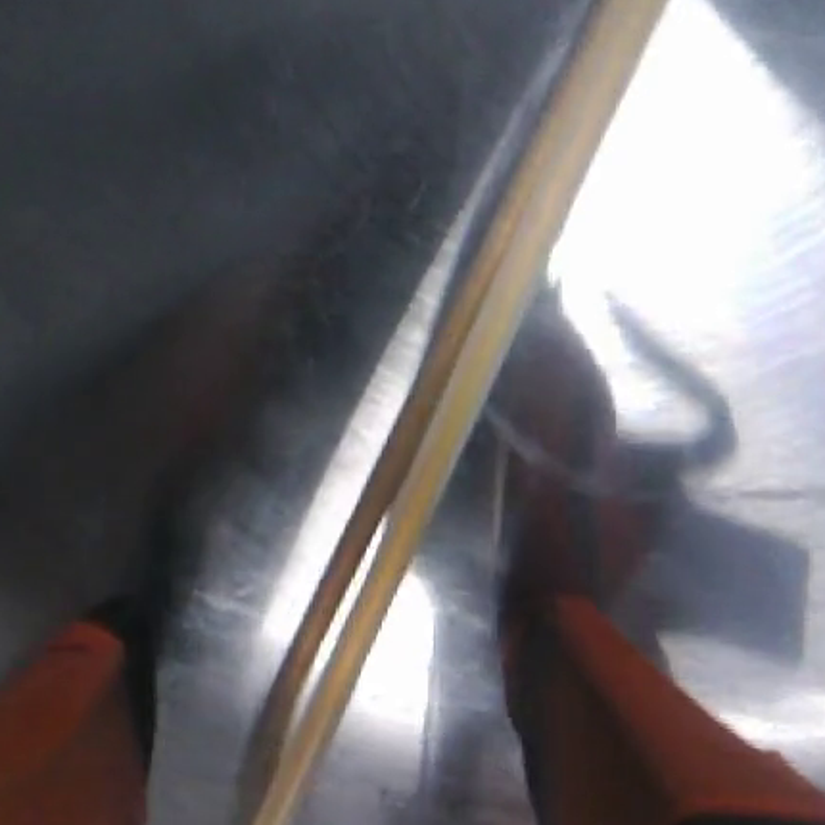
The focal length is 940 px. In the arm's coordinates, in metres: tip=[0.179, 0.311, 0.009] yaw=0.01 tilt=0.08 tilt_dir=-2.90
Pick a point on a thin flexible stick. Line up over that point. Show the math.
Thin flexible stick: at (495, 284)
Where the gripper would land: (345, 651)
Offset right in the picture ≈ 0.015 m
Offset up in the picture ≈ 0.049 m
Picture right, in the arm's axes = (cos(yaw), sin(yaw)) = (cos(0.01), sin(0.01)) = (1.000, 0.010)
Picture up, in the arm's axes = (-sin(yaw), cos(yaw)) = (-0.010, 1.000)
Move = offset right · picture right + offset up · picture up = 0.015 · (1.000, 0.010) + 0.049 · (-0.010, 1.000) = (0.015, 0.049) m
Target = tip + move = (0.179, 0.311) + (0.015, 0.049) = (0.194, 0.360) m
Length of the move = √(0.015² + 0.049²) = 0.051 m
Lined up to begin with (within 0.02 m)? 0.051 ≥ 0.02, so no
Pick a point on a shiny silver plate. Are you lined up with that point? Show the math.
Shiny silver plate: at (25, 244)
Where the gripper would land: (345, 651)
Offset right in the picture ≈ -0.038 m
Offset up in the picture ≈ 0.051 m
Picture right, in the arm's axes = (cos(yaw), sin(yaw)) = (cos(0.01), sin(0.01)) = (1.000, 0.010)
Picture up, in the arm's axes = (-sin(yaw), cos(yaw)) = (-0.010, 1.000)
Move = offset right · picture right + offset up · picture up = -0.038 · (1.000, 0.010) + 0.051 · (-0.010, 1.000) = (-0.039, 0.051) m
Target = tip + move = (0.179, 0.311) + (-0.039, 0.051) = (0.140, 0.362) m
Length of the move = √((-0.039)² + 0.051²) = 0.064 m
Lined up (within 0.02 m)? 0.064 ≥ 0.02, so no
